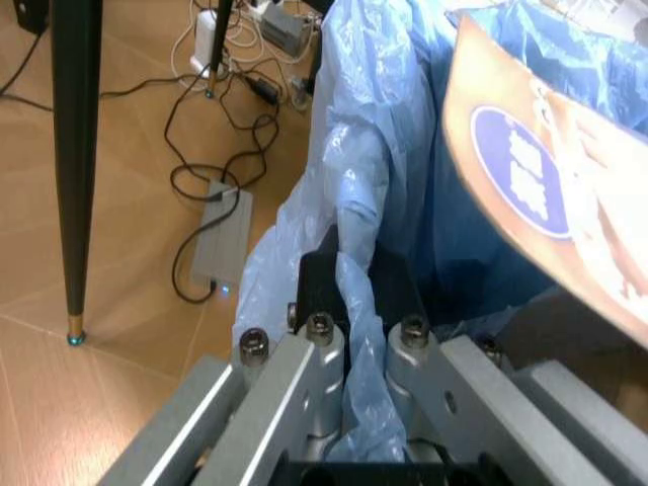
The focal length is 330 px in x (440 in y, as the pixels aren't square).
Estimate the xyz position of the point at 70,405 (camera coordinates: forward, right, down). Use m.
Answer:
(0.647, -0.498, 0.240)

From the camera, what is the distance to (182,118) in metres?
1.083

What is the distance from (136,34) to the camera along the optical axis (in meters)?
1.171

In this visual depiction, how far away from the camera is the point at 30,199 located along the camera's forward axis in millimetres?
791

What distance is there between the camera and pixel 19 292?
0.700m

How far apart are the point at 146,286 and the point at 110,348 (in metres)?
0.133

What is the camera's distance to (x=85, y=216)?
1.648ft

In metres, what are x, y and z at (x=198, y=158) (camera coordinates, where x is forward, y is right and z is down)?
(1.038, -0.386, -0.207)

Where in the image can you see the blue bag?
(391, 153)

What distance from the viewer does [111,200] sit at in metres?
0.867

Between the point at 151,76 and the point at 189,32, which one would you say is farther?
the point at 189,32

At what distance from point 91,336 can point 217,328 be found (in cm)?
26.6

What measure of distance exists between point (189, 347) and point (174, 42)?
0.920 metres

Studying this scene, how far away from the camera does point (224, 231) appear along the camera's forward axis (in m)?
0.918

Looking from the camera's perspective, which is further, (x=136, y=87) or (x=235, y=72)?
(x=235, y=72)

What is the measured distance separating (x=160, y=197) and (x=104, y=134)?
0.227 metres

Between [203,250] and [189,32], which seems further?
[189,32]

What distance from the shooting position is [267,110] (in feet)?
4.144
